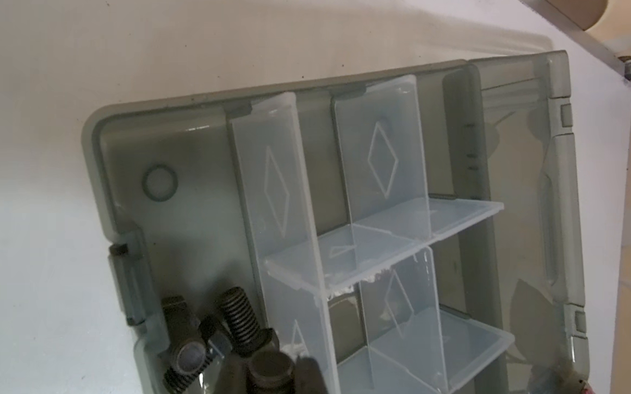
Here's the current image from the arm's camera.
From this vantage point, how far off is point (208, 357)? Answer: The distance from the camera to point (208, 357) is 16.1cm.
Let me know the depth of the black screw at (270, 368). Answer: From where the picture was taken, the black screw at (270, 368) is about 8.6cm away.
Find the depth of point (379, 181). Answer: The distance from the camera to point (379, 181) is 19.4cm.
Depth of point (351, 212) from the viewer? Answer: Along the camera's viewing axis, point (351, 212) is 21.8cm out.
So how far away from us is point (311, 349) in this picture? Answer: The estimated depth of point (311, 349) from the camera is 15.8cm.
